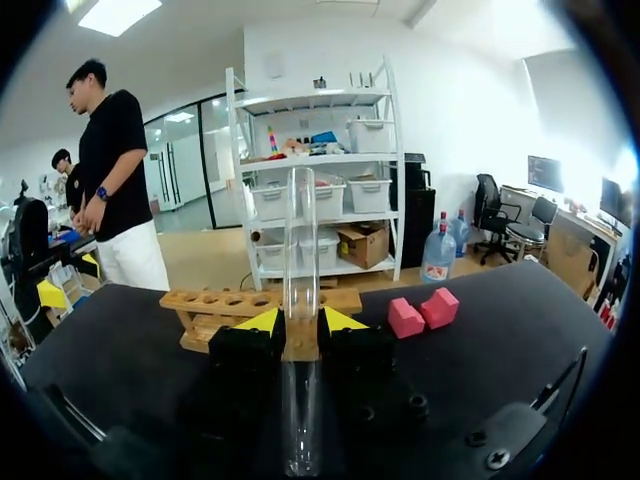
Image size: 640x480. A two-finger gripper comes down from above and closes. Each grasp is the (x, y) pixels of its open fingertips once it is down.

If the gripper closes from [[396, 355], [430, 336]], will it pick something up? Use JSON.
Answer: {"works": false, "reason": "misses"}

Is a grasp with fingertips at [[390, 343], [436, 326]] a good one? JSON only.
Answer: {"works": false, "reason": "blocked"}

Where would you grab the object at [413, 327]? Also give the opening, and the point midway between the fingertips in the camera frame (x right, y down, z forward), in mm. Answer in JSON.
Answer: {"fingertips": [[384, 335], [427, 317]], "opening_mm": 73, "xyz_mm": [135, 127, 240]}

